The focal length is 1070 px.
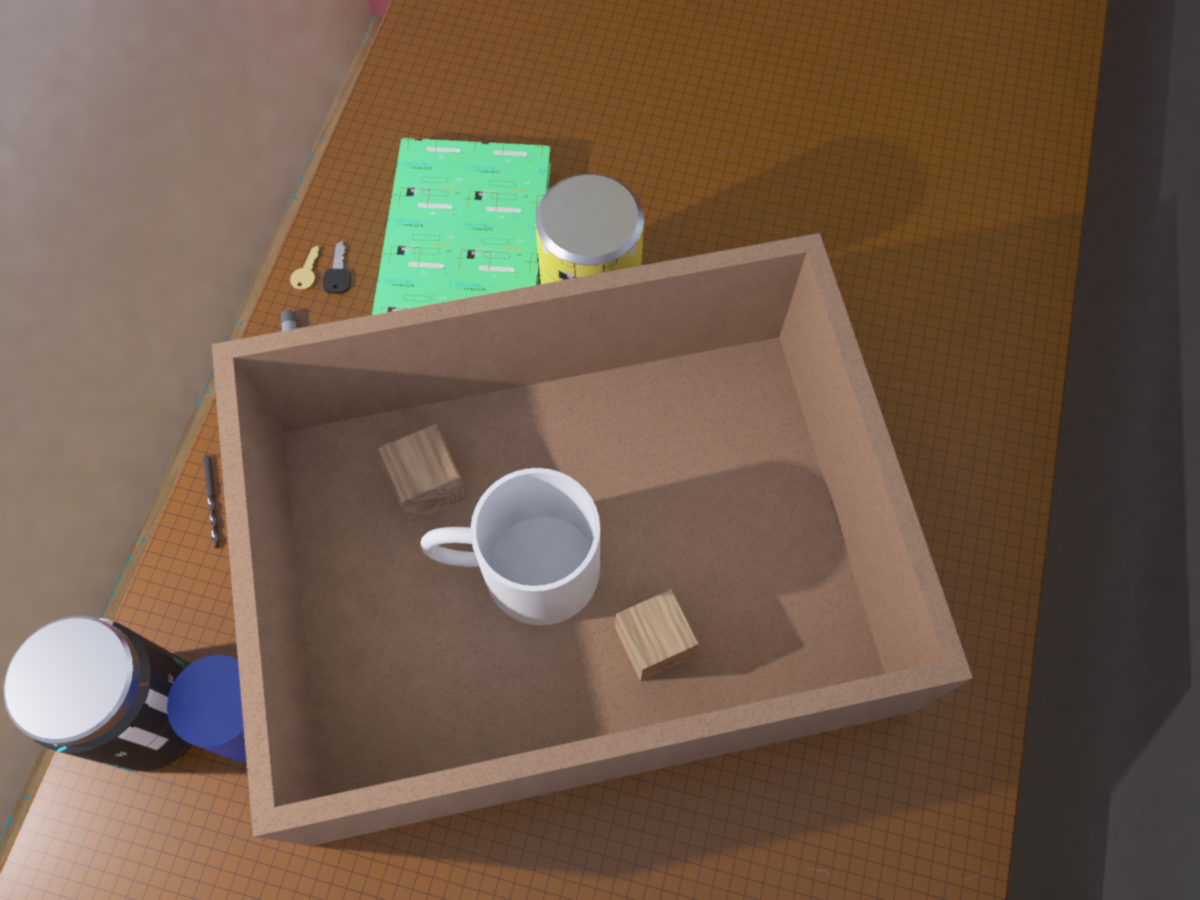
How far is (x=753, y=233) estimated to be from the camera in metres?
0.853

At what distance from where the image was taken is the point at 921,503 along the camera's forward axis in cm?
76.6

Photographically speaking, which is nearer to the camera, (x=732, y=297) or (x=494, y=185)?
(x=732, y=297)

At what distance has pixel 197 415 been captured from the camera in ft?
4.869

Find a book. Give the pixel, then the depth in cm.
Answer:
[461, 222], 83.3 cm

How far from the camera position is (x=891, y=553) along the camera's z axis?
0.656 metres

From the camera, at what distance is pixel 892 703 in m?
0.632

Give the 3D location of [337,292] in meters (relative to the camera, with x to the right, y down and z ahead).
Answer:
(-0.203, -0.122, 0.830)

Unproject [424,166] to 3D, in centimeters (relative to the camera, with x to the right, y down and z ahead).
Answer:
(-13.9, -22.5, 85.3)

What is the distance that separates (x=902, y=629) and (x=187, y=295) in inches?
42.34

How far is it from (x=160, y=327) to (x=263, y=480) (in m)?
0.758

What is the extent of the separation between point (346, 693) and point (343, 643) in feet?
0.111

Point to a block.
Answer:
[422, 472]

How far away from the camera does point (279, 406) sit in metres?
0.748

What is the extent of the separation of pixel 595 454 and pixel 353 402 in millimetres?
177

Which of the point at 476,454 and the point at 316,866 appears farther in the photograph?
the point at 476,454

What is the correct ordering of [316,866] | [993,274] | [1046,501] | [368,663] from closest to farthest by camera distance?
[316,866] < [368,663] < [1046,501] < [993,274]

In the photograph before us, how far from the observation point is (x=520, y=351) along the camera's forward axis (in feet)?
2.455

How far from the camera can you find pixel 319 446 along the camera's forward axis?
0.780 m
